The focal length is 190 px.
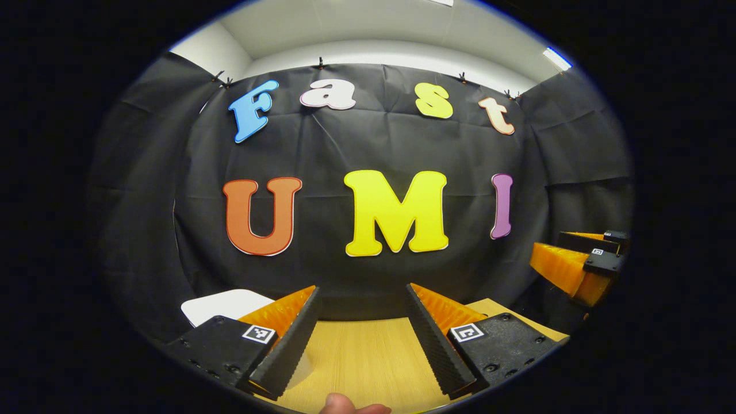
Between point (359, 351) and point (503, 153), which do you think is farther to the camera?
point (503, 153)

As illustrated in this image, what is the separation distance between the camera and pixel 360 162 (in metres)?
0.596

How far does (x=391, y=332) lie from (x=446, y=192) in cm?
60.7

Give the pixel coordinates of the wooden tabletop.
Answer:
[368,356]

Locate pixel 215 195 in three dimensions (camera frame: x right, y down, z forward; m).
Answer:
(-0.587, -0.072, 0.526)

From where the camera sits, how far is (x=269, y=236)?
0.547 metres

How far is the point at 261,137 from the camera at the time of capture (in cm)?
58.7

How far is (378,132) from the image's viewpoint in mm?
615

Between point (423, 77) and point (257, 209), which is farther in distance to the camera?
point (423, 77)

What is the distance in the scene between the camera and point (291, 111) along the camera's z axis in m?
0.607

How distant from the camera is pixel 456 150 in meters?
0.614

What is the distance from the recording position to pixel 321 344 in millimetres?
456

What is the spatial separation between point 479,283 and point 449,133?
70.7 centimetres

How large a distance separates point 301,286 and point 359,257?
9.08 inches

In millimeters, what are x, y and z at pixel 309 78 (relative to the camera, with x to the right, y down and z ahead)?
(-277, -725, 622)

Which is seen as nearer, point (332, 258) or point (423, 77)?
point (332, 258)

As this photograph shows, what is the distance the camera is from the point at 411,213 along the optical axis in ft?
1.902

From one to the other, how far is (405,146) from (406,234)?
1.154 feet
